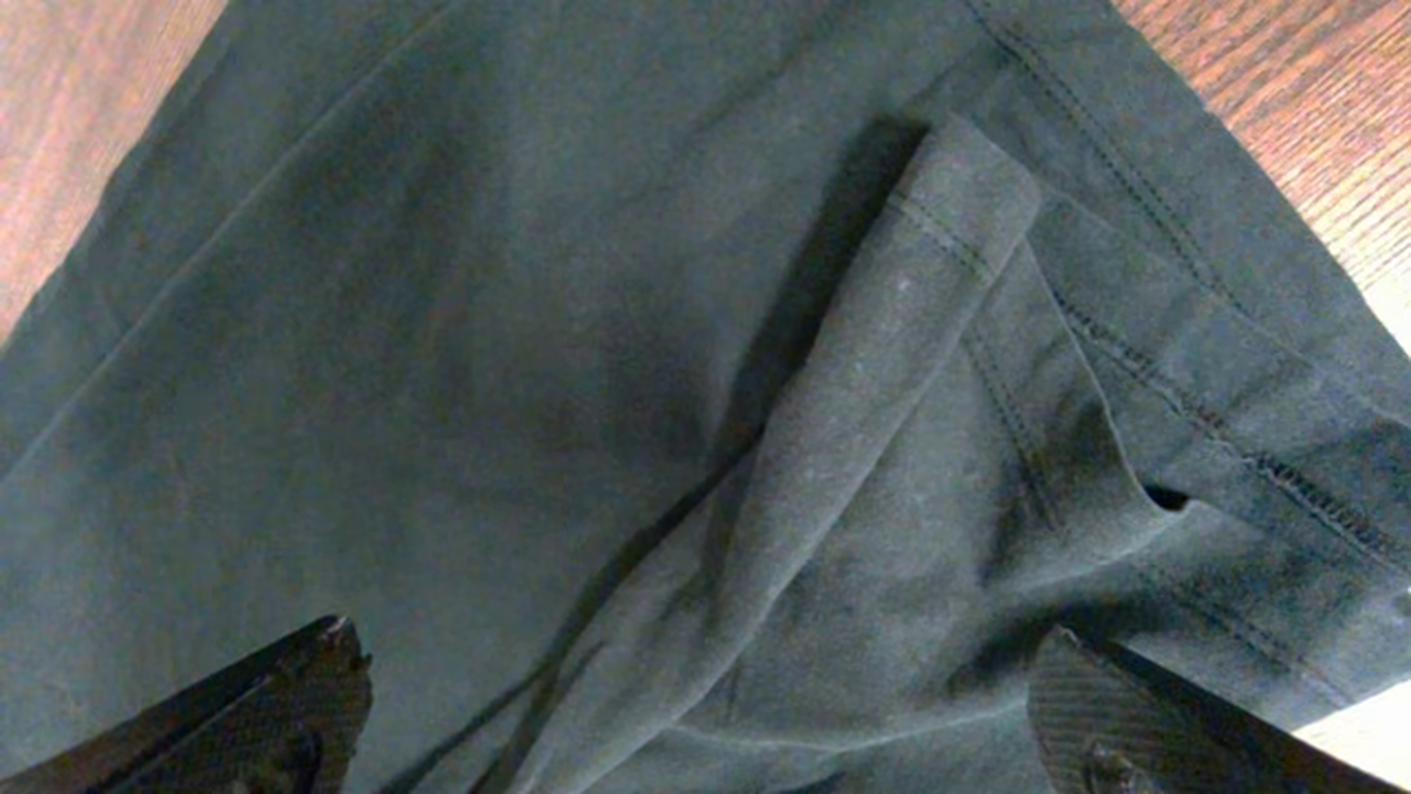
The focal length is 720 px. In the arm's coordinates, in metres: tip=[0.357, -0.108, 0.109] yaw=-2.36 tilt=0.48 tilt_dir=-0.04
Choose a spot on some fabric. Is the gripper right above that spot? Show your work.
Fabric: at (717, 353)
Spot straight below the gripper: (829, 494)
Gap right in the picture ≈ -0.035 m
Gap up in the picture ≈ 0.037 m
Picture right, in the arm's axes = (cos(yaw), sin(yaw)) = (cos(-2.36), sin(-2.36)) = (-0.710, -0.704)
Picture up, in the arm's axes = (-sin(yaw), cos(yaw)) = (0.704, -0.710)
Move = gap right × picture right + gap up × picture up = -0.035 × (-0.710, -0.704) + 0.037 × (0.704, -0.710) = (0.051, -0.002) m
Goal = tip + move = (0.357, -0.108) + (0.051, -0.002) = (0.408, -0.110) m
Length of the move = √(0.051² + (-0.002)²) = 0.051 m
Lined up (within 0.02 m)? 0.051 ≥ 0.02, so no
